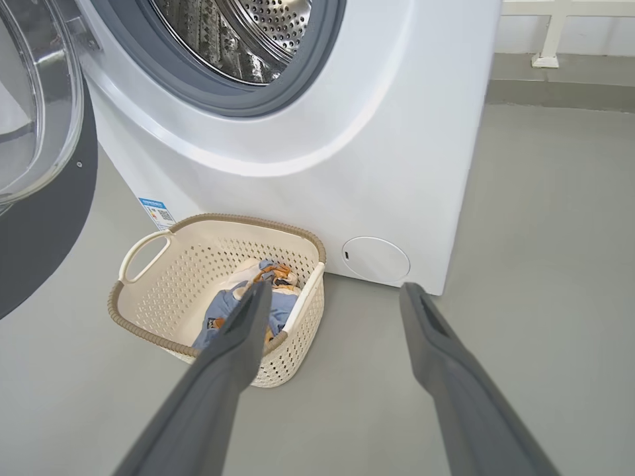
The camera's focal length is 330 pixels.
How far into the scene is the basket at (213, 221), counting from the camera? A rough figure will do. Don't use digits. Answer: Fifty-four centimetres.
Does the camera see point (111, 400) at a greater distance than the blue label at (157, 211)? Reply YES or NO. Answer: NO.
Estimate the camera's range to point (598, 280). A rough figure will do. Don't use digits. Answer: Forty-nine centimetres.
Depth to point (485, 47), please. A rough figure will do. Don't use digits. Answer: Twenty-five centimetres.
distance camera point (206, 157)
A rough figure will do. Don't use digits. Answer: Forty-eight centimetres.
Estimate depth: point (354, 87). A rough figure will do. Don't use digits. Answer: Thirty-three centimetres.
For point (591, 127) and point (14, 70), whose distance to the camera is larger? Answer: Point (591, 127).
